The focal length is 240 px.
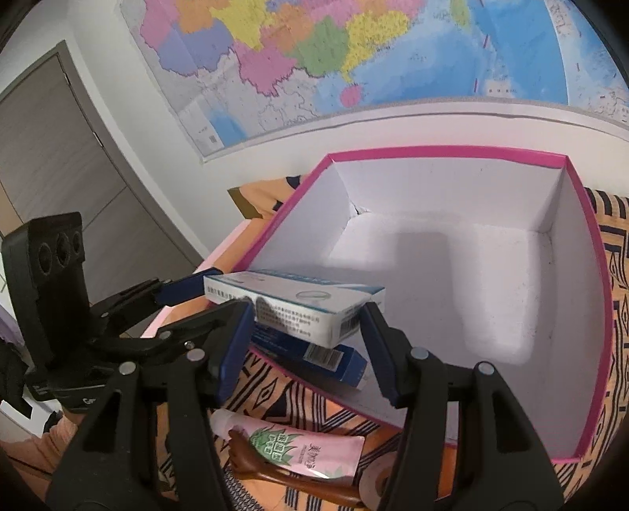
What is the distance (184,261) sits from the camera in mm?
1347

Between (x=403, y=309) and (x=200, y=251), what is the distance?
1392mm

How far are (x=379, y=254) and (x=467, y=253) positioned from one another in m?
0.108

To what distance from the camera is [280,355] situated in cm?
18.5

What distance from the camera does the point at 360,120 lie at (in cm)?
28.5

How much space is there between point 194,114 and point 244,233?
323 millimetres

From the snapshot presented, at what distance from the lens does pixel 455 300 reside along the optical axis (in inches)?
7.89

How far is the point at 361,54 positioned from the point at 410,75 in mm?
63

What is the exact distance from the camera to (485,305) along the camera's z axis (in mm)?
180

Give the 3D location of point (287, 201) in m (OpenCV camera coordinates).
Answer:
(-0.019, -0.049, 0.256)

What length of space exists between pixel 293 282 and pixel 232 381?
0.080m

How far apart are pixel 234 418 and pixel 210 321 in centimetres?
14.4

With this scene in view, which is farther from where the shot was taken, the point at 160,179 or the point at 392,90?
the point at 160,179

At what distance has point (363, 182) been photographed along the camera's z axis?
0.300 metres

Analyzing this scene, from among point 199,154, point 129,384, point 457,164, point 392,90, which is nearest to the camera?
point 129,384

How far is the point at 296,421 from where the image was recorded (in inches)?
7.36

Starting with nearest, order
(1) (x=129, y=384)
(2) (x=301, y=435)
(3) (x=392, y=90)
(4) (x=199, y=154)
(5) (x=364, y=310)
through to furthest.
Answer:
(1) (x=129, y=384) → (5) (x=364, y=310) → (2) (x=301, y=435) → (3) (x=392, y=90) → (4) (x=199, y=154)

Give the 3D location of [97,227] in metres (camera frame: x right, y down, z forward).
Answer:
(-1.097, -0.102, 0.924)

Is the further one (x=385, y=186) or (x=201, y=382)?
(x=385, y=186)

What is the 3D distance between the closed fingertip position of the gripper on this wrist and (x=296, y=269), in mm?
152

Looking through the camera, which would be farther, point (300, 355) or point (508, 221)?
point (508, 221)

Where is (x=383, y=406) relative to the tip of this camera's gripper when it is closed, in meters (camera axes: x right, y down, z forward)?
(0.064, 0.098, 0.034)

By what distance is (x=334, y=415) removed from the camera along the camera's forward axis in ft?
0.587

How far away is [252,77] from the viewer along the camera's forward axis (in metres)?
0.317

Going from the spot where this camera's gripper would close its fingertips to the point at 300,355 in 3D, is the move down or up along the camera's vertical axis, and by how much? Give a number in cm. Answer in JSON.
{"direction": "down", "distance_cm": 4.8}

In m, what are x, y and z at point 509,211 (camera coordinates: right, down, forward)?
(0.226, -0.039, 0.194)

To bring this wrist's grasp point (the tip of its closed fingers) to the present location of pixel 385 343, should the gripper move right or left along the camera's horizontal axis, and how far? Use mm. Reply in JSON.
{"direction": "right", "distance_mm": 29}
